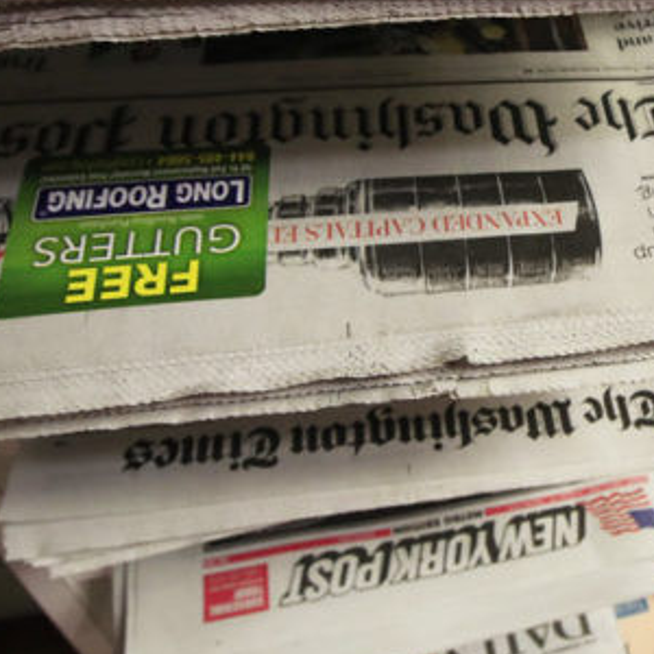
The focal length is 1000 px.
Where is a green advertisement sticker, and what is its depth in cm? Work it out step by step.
Position in the image: (136, 232)
Edge pixels: (5, 256), (267, 208)
Apparent size = sqrt((267 - 5)**2 + (256 - 208)**2) = 266 px
Real size ~ 7.6 cm
Distance = focal length * real size / apparent size = 1000 * 7.6 / 266 = 28.6 cm
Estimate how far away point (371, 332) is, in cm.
27.8
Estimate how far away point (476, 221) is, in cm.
29.3
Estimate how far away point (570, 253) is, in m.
0.291
